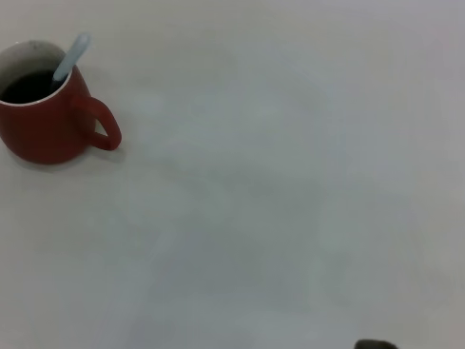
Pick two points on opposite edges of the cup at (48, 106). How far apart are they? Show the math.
Physical span: about 9.6 cm
Endpoints: (4, 141), (83, 80)
Span in pixels = sqrt((83 - 4)^2 + (141 - 80)^2) = 100 px
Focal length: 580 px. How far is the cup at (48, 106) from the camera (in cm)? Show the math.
Distance from the camera = focal length * physical span / span in pixels = 580 * 9.6 / 100 = 55.7 cm
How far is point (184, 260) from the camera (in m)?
0.518
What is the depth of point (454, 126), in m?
0.592
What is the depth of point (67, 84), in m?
0.504
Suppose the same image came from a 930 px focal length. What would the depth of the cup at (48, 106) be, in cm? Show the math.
Distance from the camera = focal length * physical span / span in pixels = 930 * 9.6 / 100 = 89.3 cm
